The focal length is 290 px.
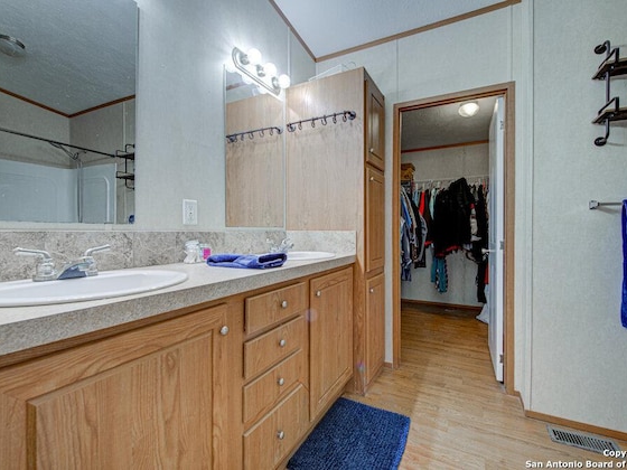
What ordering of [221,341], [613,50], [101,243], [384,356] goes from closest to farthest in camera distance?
[221,341] < [101,243] < [613,50] < [384,356]

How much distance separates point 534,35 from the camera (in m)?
1.58

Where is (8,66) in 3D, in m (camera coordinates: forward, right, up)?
(0.91, -0.92, 0.51)

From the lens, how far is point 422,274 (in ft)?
13.1

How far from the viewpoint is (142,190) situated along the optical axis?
1218 mm

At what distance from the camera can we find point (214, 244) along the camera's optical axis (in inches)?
59.4

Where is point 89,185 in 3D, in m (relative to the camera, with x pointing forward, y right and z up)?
(1.08, -0.81, 0.18)

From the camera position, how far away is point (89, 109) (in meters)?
1.10

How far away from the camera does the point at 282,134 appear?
208 cm

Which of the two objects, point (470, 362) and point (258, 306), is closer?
point (258, 306)

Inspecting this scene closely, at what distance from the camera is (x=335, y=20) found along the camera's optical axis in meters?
2.07

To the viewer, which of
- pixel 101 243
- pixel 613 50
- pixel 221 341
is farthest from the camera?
pixel 613 50

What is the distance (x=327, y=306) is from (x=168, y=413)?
874mm

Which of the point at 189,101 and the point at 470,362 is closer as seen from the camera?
the point at 189,101

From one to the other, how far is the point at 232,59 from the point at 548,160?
6.00 ft

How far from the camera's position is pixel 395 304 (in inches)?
86.2

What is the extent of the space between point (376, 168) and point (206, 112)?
3.64 ft

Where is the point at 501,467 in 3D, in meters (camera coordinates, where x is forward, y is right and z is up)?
(1.27, 0.83, -1.02)

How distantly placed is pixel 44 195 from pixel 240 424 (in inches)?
38.3

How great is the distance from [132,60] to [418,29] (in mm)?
1913

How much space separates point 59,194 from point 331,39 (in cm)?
212

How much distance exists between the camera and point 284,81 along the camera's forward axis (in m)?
2.01

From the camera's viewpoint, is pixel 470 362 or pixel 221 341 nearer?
pixel 221 341
